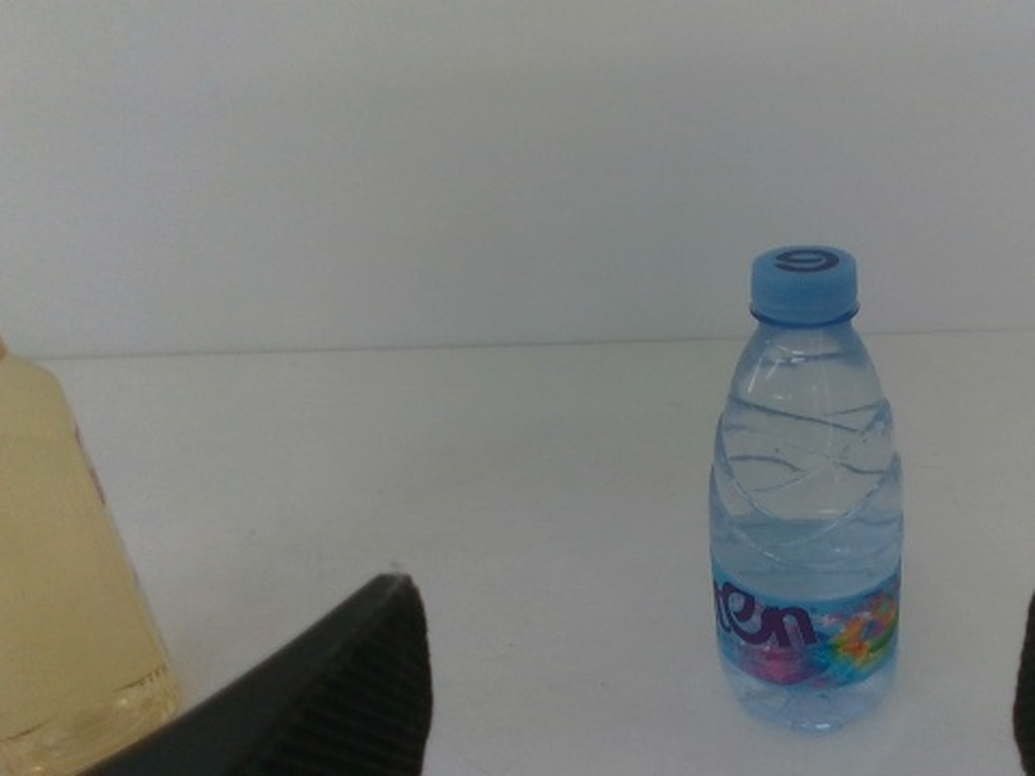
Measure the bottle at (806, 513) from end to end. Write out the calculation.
Physical span ≈ 16.3 cm
Endpoints: (806, 246), (806, 729)
Span in pixels = 729 − 246 = 483 px
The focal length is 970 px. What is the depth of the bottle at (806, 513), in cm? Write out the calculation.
Distance = focal length × physical span / span in pixels = 970 × 16.3 / 483 = 32.7 cm
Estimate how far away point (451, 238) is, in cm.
62.0
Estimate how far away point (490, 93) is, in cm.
57.5
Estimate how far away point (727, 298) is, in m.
0.628
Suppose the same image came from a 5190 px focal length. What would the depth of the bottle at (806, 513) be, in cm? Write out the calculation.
Distance = focal length × physical span / span in pixels = 5190 × 16.3 / 483 = 175.1 cm
